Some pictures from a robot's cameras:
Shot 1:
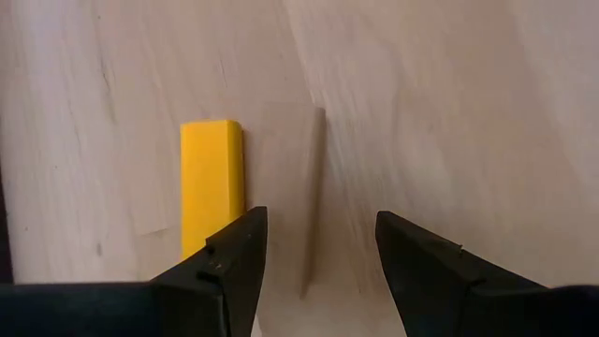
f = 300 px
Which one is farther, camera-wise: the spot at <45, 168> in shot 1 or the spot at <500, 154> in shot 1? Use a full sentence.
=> Out of the spot at <45, 168> in shot 1 and the spot at <500, 154> in shot 1, the one further from the camera is the spot at <45, 168> in shot 1.
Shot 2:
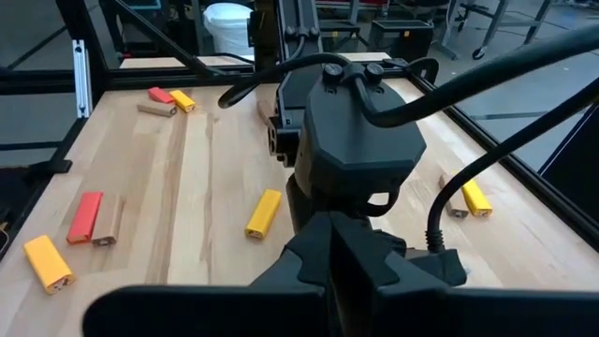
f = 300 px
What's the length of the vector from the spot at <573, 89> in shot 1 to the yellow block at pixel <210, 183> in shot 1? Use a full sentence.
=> In the real scene, the spot at <573, 89> in shot 1 and the yellow block at pixel <210, 183> in shot 1 are separated by 152 mm, point to point.
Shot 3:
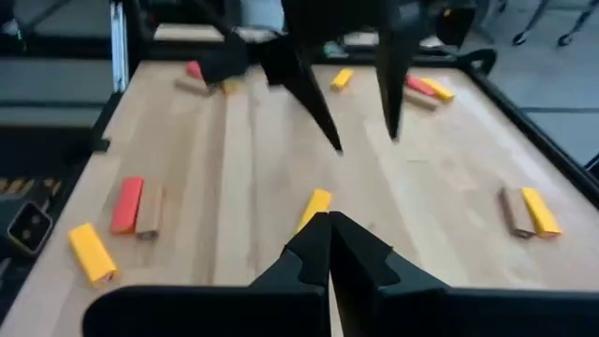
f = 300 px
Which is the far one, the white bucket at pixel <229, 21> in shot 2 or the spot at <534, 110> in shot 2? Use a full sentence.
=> Of the two, the white bucket at pixel <229, 21> in shot 2 and the spot at <534, 110> in shot 2, the farther is the spot at <534, 110> in shot 2.
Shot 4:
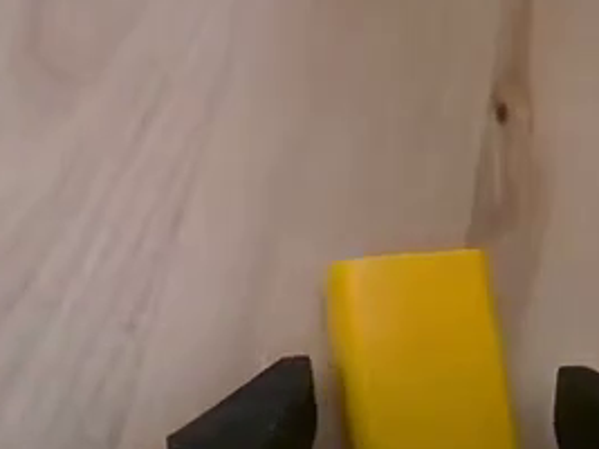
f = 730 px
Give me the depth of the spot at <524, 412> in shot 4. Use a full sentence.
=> The camera depth at the spot at <524, 412> in shot 4 is 123 mm.
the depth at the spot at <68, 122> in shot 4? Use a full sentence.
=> The camera is separated from the spot at <68, 122> in shot 4 by 127 mm.
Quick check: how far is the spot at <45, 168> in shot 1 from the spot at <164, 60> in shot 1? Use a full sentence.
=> The actual distance between the spot at <45, 168> in shot 1 and the spot at <164, 60> in shot 1 is close to 79 mm.
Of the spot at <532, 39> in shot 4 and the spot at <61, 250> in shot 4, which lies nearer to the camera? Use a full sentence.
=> Measured from the camera, the closer of the spot at <532, 39> in shot 4 and the spot at <61, 250> in shot 4 is the spot at <61, 250> in shot 4.
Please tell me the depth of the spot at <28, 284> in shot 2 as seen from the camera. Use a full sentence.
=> Relative to the camera, the spot at <28, 284> in shot 2 sits at a depth of 318 mm.
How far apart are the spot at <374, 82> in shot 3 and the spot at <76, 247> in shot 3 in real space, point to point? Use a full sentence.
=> The actual distance between the spot at <374, 82> in shot 3 and the spot at <76, 247> in shot 3 is close to 572 mm.
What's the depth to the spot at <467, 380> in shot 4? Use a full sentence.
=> The depth of the spot at <467, 380> in shot 4 is 105 mm.
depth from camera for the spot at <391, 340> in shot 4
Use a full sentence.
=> The z-distance from the camera to the spot at <391, 340> in shot 4 is 106 mm.
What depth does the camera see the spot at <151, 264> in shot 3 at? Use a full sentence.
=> The image puts the spot at <151, 264> in shot 3 at a depth of 320 mm.
